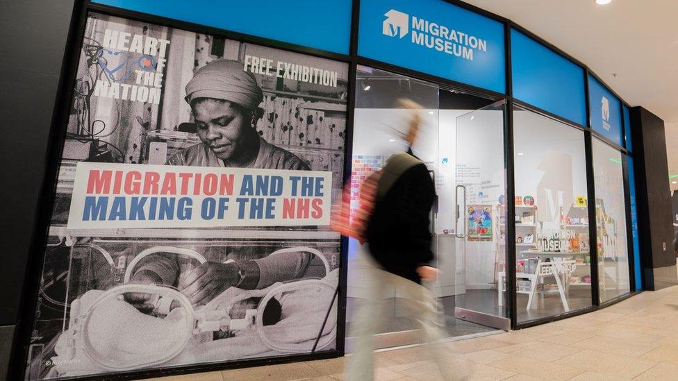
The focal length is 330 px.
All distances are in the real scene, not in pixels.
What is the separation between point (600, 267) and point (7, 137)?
6575mm

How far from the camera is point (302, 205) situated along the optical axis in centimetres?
254

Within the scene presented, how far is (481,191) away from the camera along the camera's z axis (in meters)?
4.78

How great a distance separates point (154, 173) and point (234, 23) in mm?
1255

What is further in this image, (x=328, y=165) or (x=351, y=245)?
(x=351, y=245)

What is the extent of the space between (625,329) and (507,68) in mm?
3119

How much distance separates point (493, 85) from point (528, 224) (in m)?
2.53

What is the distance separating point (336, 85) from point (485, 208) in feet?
10.2

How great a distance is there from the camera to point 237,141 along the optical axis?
241 cm

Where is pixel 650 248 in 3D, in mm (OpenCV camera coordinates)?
(5802, 1087, 6117)

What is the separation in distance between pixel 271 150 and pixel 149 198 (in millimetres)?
884

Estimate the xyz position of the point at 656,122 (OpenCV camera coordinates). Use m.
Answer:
(6.67, -1.43, 6.89)

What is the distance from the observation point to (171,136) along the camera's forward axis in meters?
2.25

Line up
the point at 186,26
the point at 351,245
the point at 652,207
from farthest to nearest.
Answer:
the point at 652,207, the point at 351,245, the point at 186,26

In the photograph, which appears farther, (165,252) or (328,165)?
(328,165)

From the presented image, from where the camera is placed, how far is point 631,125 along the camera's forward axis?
651 centimetres

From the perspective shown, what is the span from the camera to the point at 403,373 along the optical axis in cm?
229

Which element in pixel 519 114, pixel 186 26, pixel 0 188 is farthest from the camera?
pixel 519 114

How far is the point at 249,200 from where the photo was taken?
7.82ft

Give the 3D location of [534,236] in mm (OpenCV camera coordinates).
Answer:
(2972, 697, 4992)

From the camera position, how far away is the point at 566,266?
4.70 meters

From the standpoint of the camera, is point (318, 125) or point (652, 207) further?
point (652, 207)

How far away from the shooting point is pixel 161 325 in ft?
6.93
